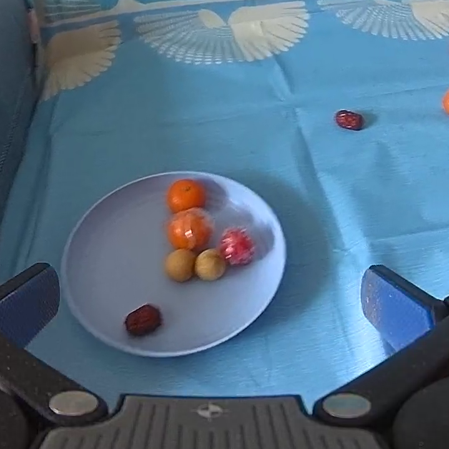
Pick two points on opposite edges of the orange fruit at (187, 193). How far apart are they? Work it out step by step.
Actual span ≈ 3.9 cm
Opposite edges: (166, 198), (204, 190)
Apparent span = √((204 − 166)² + (198 − 190)²) = 39 px
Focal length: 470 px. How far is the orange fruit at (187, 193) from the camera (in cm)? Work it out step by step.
Distance from the camera = focal length × actual span ÷ apparent span = 470 × 3.9 ÷ 39 = 47.0 cm
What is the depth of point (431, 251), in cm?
39.8
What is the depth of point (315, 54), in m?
0.65
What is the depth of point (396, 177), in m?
0.47
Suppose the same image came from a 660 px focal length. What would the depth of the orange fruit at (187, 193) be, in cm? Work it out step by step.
Distance from the camera = focal length × actual span ÷ apparent span = 660 × 3.9 ÷ 39 = 66.0 cm
